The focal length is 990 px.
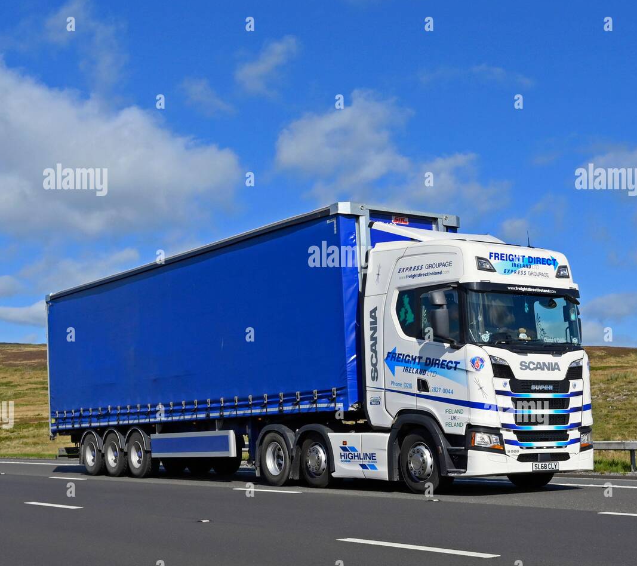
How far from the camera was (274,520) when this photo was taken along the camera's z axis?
11.4 m

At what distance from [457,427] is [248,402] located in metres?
4.97

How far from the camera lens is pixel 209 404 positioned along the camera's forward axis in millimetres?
18482

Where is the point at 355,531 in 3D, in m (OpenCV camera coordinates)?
(0.38, 2.55, 10.21)

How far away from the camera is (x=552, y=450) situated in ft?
45.4

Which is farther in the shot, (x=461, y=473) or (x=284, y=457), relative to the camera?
(x=284, y=457)

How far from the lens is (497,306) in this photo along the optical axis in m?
13.9

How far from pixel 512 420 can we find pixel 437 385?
1.14 m

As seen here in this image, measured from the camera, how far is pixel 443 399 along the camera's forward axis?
542 inches

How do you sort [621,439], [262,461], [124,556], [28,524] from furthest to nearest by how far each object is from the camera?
[621,439], [262,461], [28,524], [124,556]

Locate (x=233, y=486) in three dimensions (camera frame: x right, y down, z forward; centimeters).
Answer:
(-148, 355, 1733)

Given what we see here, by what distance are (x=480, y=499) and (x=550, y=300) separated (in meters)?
3.16

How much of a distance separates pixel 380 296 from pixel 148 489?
224 inches

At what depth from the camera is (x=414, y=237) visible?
15683mm

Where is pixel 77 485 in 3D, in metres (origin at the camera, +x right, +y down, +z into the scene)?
(-4.51, 3.80, 18.69)

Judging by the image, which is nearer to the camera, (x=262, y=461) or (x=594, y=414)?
(x=262, y=461)

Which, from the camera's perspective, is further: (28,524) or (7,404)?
(7,404)

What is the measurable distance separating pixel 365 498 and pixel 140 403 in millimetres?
8090

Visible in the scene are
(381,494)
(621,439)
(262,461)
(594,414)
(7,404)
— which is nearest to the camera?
(381,494)

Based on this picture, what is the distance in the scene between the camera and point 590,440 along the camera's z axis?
14388mm

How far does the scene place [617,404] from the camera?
4247 centimetres

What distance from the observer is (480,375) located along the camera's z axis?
13320mm

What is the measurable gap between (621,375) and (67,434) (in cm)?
3829
